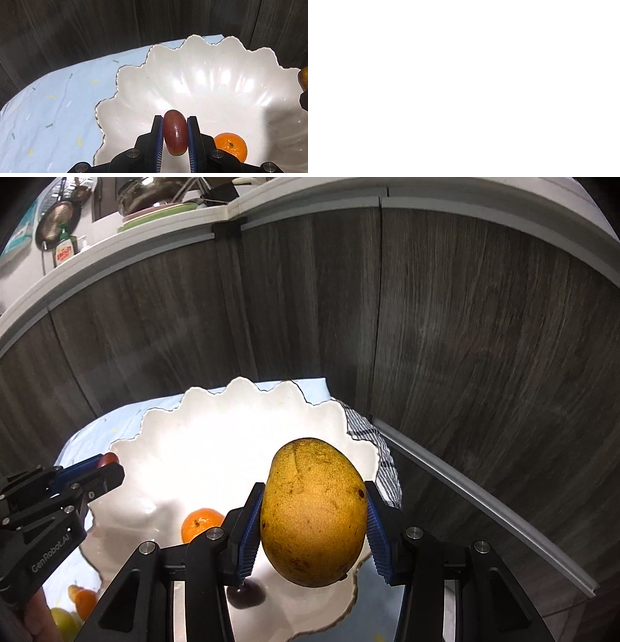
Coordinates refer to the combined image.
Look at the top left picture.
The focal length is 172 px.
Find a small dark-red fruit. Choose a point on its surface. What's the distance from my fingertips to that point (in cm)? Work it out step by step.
Where the fingertips would meet: at (174, 121), depth ≈ 13.1 cm
Small dark-red fruit: at (175, 132), depth ≈ 10.5 cm
Ahead = object depth - fingertip depth = 10.5 - 13.1 = -2.6 cm
Right of the fingertips ≈ 0.0 cm
Down from the fingertips ≈ 0.0 cm
Distance = sqrt(ahead^2 + right^2 + down^2) = sqrt((-2.6)^2 + 0.0^2 + 0.0^2) = 2.6 cm
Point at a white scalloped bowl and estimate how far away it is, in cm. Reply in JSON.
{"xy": [205, 69], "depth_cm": 26.8}
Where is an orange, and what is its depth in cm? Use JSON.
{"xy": [231, 146], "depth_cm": 16.5}
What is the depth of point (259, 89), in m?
0.248
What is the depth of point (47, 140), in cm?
19.9
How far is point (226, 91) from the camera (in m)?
0.263
